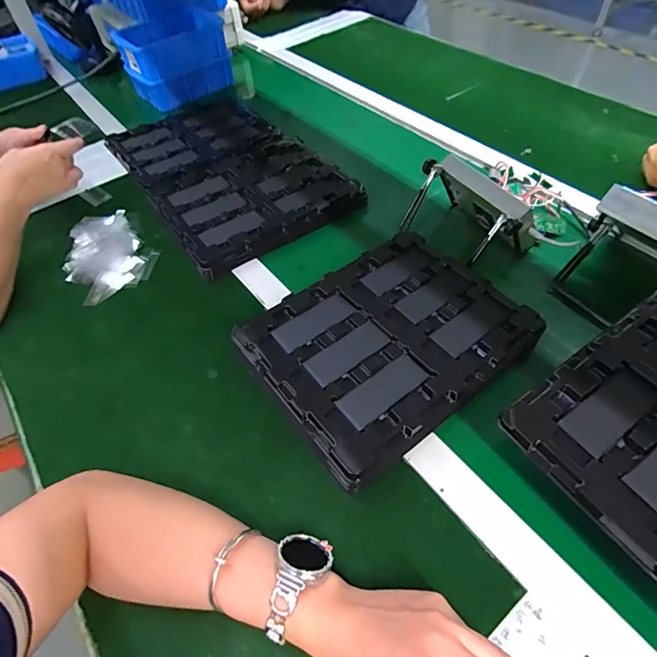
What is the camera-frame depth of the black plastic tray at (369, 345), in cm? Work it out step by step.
Edge pixels: (327, 469), (536, 311)
Real size parallel to the image plane ~ 29.5 cm
Size in the image = sqrt((536 - 327)**2 + (469 - 311)**2) = 262 px
Focal length ~ 430 px
Distance from the camera = focal length * real size / size in the image = 430 * 29.5 / 262 = 48.4 cm
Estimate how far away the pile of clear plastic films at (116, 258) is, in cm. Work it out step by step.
Edge pixels: (65, 281), (133, 228)
Real size parallel to the image plane ~ 12.7 cm
Size in the image = sqrt((133 - 65)**2 + (281 - 228)**2) = 86 px
Distance from the camera = focal length * real size / size in the image = 430 * 12.7 / 86 = 63.5 cm
